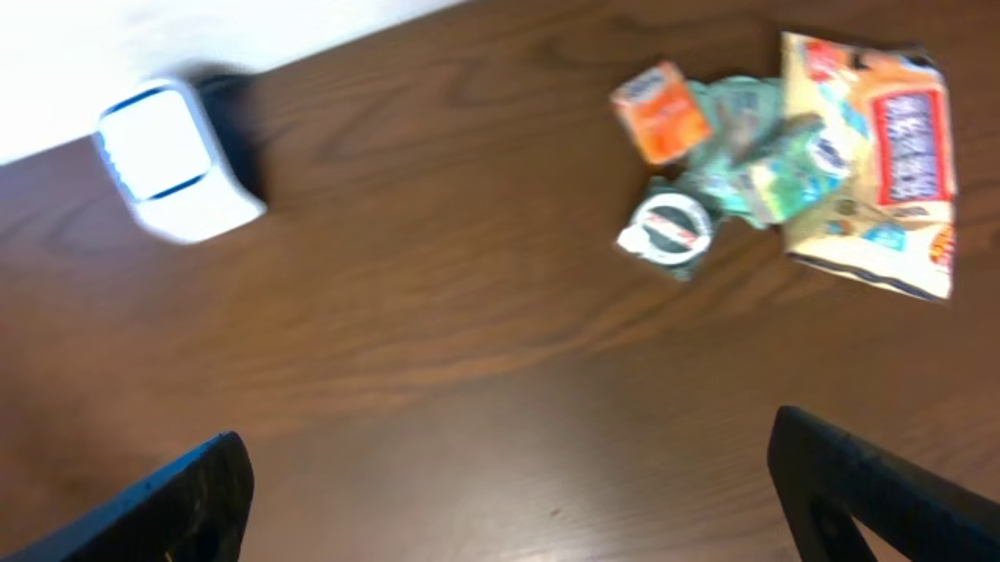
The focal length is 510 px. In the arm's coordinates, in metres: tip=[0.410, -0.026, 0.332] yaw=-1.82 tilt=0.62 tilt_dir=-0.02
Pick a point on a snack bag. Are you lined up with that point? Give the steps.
Snack bag: at (877, 233)
Where the gripper would land if lowered straight down: (561, 390)
Error right in the image ≈ 0.225 m
Error up in the image ≈ 0.114 m
Image right, in the arm's axes = (cos(yaw), sin(yaw)) = (cos(-1.82), sin(-1.82)) = (-0.247, -0.969)
Image up, in the arm's axes = (-sin(yaw), cos(yaw)) = (0.969, -0.247)
Move = error right × image right + error up × image up = 0.225 × (-0.247, -0.969) + 0.114 × (0.969, -0.247) = (0.055, -0.246) m
Goal = tip + move = (0.410, -0.026) + (0.055, -0.246) = (0.465, -0.272) m
Distance to move = √(0.055² + (-0.246)²) = 0.252 m
Lined up (within 0.02 m)? 0.252 ≥ 0.02, so no
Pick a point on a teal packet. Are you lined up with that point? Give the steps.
Teal packet: at (667, 234)
Where the gripper would land if lowered straight down: (561, 390)
Error right in the image ≈ 0.087 m
Error up in the image ≈ 0.124 m
Image right, in the arm's axes = (cos(yaw), sin(yaw)) = (cos(-1.82), sin(-1.82)) = (-0.247, -0.969)
Image up, in the arm's axes = (-sin(yaw), cos(yaw)) = (0.969, -0.247)
Move = error right × image right + error up × image up = 0.087 × (-0.247, -0.969) + 0.124 × (0.969, -0.247) = (0.099, -0.115) m
Goal = tip + move = (0.410, -0.026) + (0.099, -0.115) = (0.509, -0.141) m
Distance to move = √(0.099² + (-0.115)²) = 0.152 m
Lined up (within 0.02 m)? 0.152 ≥ 0.02, so no
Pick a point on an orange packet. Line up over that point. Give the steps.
Orange packet: at (653, 102)
Where the gripper would land if lowered straight down: (561, 390)
Error right in the image ≈ 0.080 m
Error up in the image ≈ 0.235 m
Image right, in the arm's axes = (cos(yaw), sin(yaw)) = (cos(-1.82), sin(-1.82)) = (-0.247, -0.969)
Image up, in the arm's axes = (-sin(yaw), cos(yaw)) = (0.969, -0.247)
Move = error right × image right + error up × image up = 0.080 × (-0.247, -0.969) + 0.235 × (0.969, -0.247) = (0.208, -0.136) m
Goal = tip + move = (0.410, -0.026) + (0.208, -0.136) = (0.618, -0.162) m
Distance to move = √(0.208² + (-0.136)²) = 0.249 m
Lined up before moving (within 0.02 m)? 0.249 ≥ 0.02, so no
